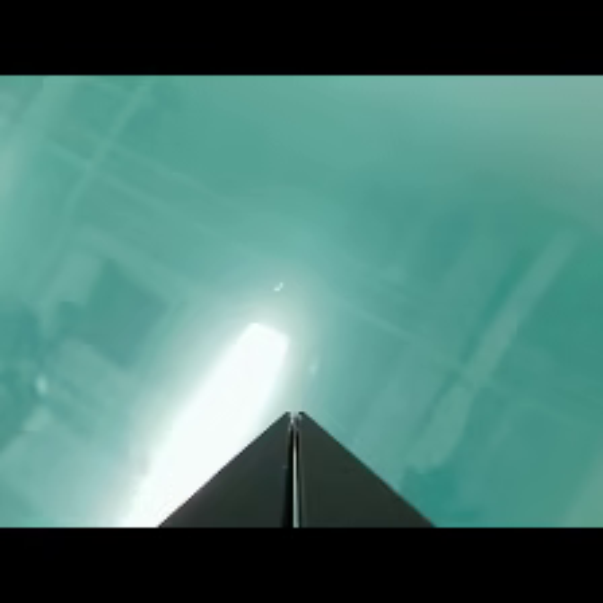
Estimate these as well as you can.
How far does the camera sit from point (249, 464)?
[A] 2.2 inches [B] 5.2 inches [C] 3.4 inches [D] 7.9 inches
B
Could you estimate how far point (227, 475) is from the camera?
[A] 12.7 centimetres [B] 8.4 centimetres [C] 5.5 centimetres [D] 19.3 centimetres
A
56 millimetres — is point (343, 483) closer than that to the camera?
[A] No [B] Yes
A
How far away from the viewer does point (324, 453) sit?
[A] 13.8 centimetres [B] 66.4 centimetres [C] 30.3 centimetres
A
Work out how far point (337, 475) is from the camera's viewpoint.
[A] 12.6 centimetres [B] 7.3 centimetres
A
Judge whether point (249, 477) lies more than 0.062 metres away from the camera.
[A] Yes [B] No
A
